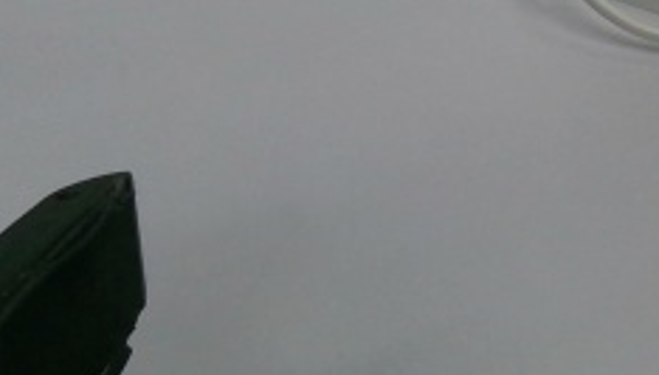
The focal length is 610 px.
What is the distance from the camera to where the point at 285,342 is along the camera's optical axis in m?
0.187

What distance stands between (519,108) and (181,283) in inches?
6.72

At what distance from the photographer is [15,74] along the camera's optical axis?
0.267 meters

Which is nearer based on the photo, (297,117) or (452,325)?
(452,325)

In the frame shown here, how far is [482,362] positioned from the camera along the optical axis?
18.7cm

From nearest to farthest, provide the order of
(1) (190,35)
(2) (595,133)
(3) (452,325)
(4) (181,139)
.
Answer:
1. (3) (452,325)
2. (4) (181,139)
3. (2) (595,133)
4. (1) (190,35)

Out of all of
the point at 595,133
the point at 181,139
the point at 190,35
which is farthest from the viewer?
the point at 190,35

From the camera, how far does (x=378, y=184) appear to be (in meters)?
0.237

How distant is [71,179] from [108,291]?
16.4 centimetres

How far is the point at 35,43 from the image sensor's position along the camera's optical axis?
28.5cm

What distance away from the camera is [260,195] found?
0.228 m

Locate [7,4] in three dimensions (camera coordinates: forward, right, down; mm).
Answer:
(306, -163, -93)

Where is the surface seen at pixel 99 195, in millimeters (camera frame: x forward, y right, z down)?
(81, -30, 1)

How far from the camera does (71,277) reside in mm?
70

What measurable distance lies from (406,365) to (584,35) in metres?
0.233

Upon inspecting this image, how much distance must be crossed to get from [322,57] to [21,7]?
0.155 metres

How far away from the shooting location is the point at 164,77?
274 mm

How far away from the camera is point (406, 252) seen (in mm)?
214

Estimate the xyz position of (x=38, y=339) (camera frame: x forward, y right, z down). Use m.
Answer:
(0.065, -0.030, 0.016)

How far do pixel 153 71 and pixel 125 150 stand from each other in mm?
53

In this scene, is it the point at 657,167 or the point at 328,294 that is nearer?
the point at 328,294

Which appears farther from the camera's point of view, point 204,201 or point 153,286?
point 204,201

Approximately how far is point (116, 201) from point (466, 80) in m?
0.236
